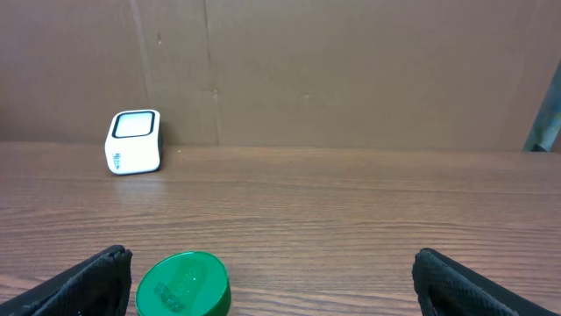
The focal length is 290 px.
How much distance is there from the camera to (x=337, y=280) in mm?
311

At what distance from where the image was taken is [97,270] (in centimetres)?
7.5

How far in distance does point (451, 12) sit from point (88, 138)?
80.9 centimetres

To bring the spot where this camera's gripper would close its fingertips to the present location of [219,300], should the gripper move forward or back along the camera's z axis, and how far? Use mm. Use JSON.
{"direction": "forward", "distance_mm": 103}

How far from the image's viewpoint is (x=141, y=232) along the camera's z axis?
0.383m

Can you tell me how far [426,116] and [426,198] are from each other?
0.213 metres

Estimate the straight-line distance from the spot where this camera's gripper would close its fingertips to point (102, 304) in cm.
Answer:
5.3

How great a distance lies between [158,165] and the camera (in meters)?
0.531

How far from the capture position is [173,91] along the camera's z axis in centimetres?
60.5

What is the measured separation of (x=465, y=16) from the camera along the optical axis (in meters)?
0.496

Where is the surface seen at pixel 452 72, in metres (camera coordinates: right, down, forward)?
(0.334, -0.161, 0.540)

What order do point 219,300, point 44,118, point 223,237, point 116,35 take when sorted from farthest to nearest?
point 44,118, point 116,35, point 223,237, point 219,300

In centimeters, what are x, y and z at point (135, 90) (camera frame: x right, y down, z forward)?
(-30.8, -14.2, 61.2)

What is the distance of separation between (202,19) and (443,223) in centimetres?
53.3

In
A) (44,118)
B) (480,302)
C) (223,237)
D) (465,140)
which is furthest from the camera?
(44,118)

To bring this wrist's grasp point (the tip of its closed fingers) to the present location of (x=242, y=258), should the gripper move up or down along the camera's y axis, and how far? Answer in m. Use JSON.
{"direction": "down", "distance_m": 0.087}

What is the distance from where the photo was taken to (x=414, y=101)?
57.1cm

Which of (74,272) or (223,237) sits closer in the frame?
(74,272)

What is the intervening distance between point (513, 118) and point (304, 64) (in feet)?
1.428

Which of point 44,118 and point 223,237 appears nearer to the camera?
point 223,237

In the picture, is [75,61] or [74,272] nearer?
[74,272]

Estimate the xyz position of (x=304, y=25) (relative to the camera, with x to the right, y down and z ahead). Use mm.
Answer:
(49, -242, 526)

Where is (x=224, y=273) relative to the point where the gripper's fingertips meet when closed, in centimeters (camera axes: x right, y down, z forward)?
(-4.1, 5.5, 12.3)

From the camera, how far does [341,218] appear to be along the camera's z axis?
407mm

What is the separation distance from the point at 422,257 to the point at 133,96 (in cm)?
66.0

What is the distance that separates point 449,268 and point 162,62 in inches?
24.32

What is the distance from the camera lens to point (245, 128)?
24.78 inches
